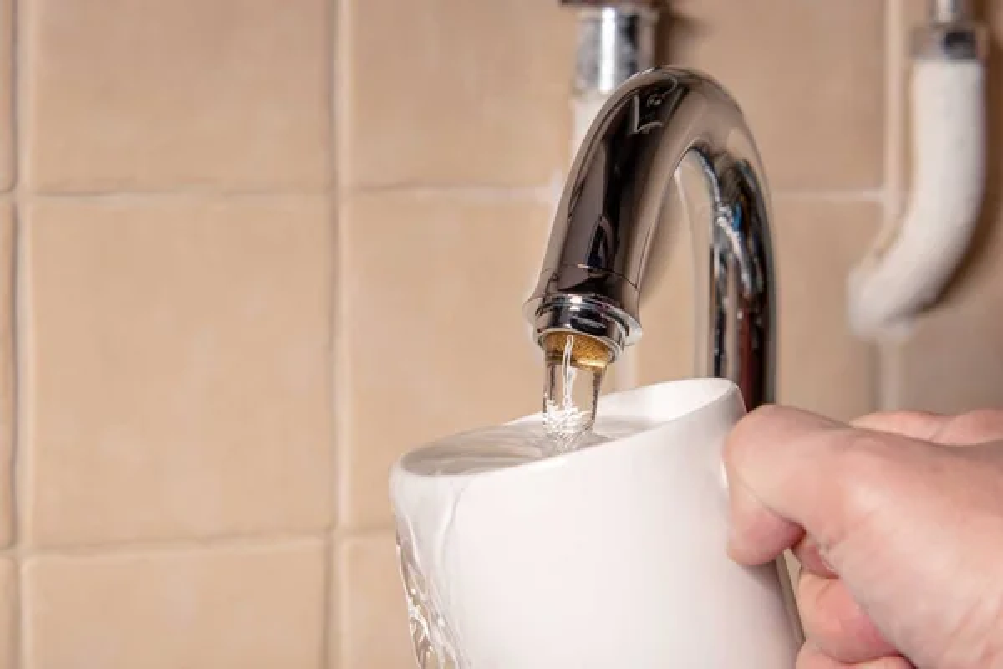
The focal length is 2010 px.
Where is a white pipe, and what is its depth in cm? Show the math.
Position in the image: (931, 199)
Endpoints: (885, 333), (972, 59)
Size in the image = √((972 − 885)² + (333 − 59)²) = 287 px
Actual size ≈ 9.6 cm
Depth = focal length × actual size ÷ size in the image = 2010 × 9.6 ÷ 287 = 67.2 cm
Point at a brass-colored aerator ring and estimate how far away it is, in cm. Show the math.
Position in the image: (579, 350)
Endpoints: (540, 342), (612, 358)
Size in the image = √((612 − 540)² + (358 − 342)²) = 74 px
Actual size ≈ 1.7 cm
Depth = focal length × actual size ÷ size in the image = 2010 × 1.7 ÷ 74 = 46.2 cm
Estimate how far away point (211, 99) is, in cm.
62.5
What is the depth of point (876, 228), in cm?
69.5
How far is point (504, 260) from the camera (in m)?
0.66
